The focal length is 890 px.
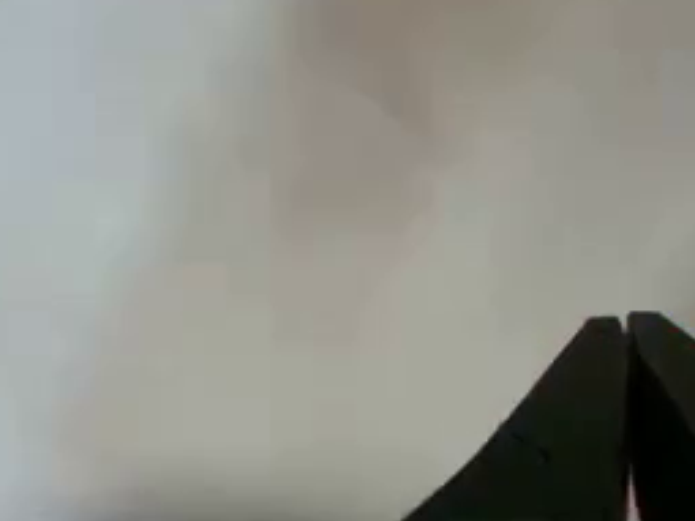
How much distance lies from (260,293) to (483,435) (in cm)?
5.6

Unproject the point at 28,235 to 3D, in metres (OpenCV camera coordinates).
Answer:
(-0.060, -0.005, 0.186)

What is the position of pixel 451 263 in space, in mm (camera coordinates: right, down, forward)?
(20, 1, 171)

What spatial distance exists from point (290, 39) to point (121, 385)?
0.09m

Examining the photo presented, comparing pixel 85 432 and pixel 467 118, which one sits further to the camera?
pixel 85 432

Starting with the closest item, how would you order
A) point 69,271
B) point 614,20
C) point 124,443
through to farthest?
point 614,20 < point 69,271 < point 124,443

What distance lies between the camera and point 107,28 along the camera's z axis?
161 mm

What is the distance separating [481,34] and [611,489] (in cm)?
10.1

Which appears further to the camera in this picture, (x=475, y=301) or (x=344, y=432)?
(x=344, y=432)

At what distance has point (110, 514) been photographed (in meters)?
0.22

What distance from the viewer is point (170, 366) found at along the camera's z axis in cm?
19.6

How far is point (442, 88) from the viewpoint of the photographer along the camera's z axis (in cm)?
15.3

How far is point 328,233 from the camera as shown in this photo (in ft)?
0.57

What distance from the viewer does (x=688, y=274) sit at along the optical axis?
16.1 cm

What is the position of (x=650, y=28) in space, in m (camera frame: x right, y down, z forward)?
(0.051, -0.039, 0.140)

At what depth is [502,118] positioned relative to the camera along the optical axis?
0.505 ft

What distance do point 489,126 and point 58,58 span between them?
0.250 feet

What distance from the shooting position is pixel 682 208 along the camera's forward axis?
0.509 ft

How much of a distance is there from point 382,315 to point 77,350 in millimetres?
64

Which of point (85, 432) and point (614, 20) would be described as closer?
point (614, 20)

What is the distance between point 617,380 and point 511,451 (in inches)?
0.72

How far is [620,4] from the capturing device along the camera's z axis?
14.0 cm

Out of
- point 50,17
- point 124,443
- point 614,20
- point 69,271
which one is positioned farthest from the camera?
point 124,443
